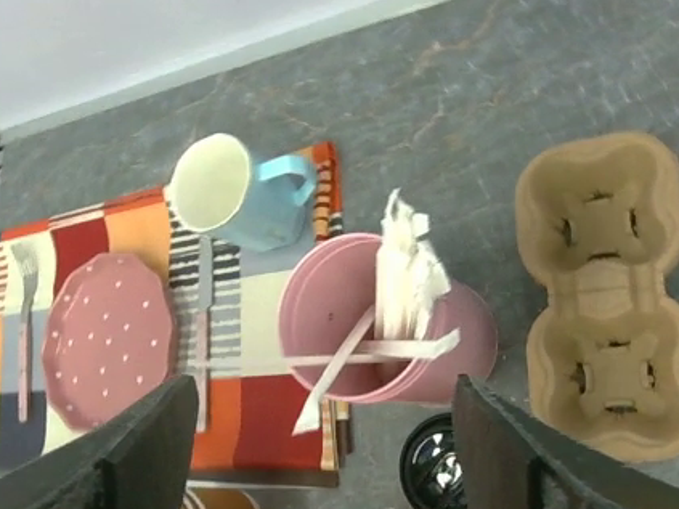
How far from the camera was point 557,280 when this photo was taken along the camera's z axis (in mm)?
426

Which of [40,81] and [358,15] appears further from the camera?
[40,81]

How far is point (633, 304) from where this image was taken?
39.9 centimetres

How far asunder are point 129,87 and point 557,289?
0.574 metres

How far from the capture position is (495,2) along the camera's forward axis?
1.850 ft

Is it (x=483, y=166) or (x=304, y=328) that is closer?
(x=304, y=328)

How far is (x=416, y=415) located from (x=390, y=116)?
0.269 metres

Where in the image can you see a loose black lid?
(432, 472)

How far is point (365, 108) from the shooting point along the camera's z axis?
1.970 feet

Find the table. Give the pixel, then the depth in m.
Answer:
(360, 498), 0.511 m

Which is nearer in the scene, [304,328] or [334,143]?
[304,328]

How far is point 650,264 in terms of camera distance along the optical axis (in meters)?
0.402

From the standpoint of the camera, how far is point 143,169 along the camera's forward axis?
2.370ft

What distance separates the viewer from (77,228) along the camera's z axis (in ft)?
2.433

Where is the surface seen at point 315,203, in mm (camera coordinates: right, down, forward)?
(-22, -47, 586)

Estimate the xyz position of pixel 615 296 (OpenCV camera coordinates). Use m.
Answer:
(0.177, 0.027, 0.402)

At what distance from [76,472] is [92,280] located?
66.1cm

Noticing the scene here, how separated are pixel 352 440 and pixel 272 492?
0.093m

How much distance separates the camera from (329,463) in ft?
1.702
